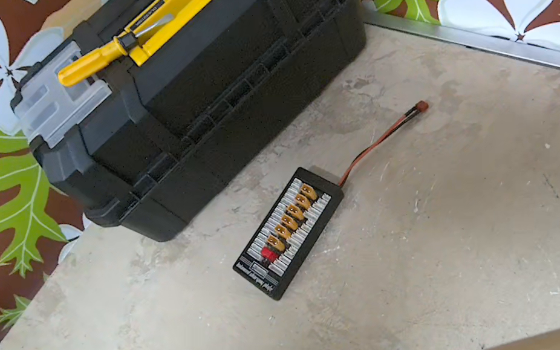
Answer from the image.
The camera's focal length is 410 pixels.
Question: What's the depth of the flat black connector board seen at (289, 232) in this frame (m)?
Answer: 0.478 metres

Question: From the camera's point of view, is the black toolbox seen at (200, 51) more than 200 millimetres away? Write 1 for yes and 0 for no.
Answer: 1

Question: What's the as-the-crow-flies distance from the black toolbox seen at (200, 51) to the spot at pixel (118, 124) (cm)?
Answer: 10.8 centimetres

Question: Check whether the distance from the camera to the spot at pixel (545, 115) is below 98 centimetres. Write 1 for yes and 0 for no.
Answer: 1

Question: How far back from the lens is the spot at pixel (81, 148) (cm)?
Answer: 43.7 centimetres

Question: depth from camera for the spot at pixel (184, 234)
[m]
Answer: 0.564 metres

